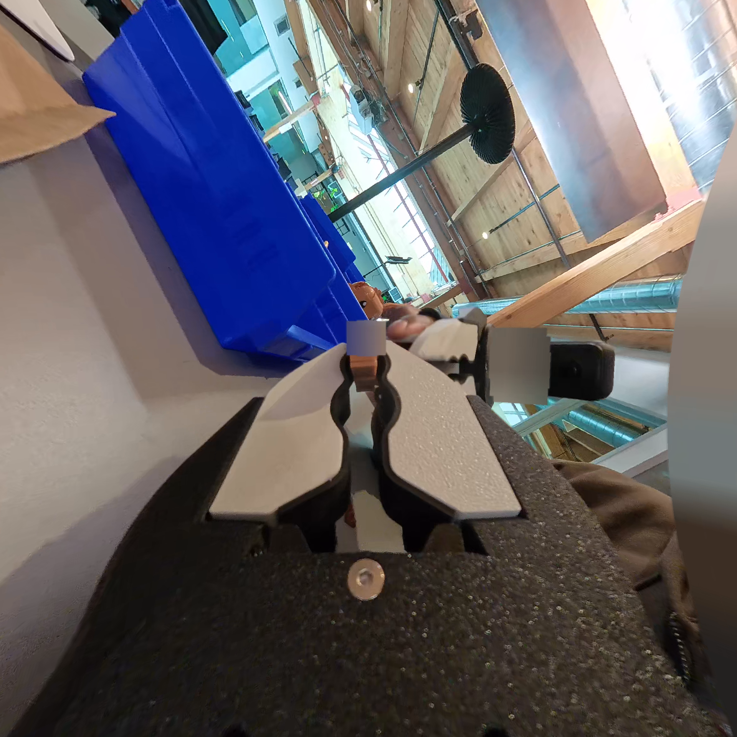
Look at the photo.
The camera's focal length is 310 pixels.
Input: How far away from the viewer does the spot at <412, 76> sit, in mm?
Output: About 4825 mm
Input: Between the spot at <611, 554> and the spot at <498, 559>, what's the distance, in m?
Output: About 0.021 m
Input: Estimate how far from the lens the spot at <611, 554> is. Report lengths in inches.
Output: About 2.2 in
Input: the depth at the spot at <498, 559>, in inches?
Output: About 2.2 in
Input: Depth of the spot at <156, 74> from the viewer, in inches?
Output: About 9.4 in
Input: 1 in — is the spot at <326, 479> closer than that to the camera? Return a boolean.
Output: False
